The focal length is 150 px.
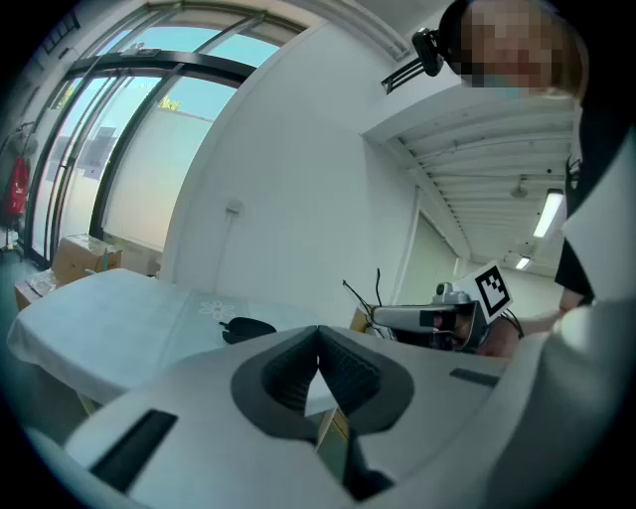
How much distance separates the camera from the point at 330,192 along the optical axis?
117.4cm

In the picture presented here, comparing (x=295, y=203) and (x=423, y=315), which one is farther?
(x=295, y=203)

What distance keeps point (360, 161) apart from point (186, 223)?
1.503 meters

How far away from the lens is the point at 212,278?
0.875 metres

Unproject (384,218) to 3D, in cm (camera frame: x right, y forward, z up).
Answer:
(69.2, 147.9, 38.6)

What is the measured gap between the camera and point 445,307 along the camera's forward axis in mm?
142

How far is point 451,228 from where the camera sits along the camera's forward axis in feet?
7.571

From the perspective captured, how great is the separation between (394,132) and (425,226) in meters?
1.627

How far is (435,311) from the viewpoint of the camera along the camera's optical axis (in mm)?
143

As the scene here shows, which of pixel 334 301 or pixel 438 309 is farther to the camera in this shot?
pixel 334 301

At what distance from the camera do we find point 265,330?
47.8 centimetres

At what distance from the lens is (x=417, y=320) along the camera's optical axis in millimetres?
148

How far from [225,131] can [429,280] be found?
3.477 meters

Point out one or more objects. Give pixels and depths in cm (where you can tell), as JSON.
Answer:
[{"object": "case", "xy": [246, 329], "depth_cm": 45.3}, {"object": "glasses", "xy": [359, 296]}]

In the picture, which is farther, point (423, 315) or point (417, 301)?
point (417, 301)

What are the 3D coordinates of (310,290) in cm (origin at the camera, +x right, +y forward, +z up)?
(-6.3, 120.7, -29.5)

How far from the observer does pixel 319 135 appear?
3.490 ft

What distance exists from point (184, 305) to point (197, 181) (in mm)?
762
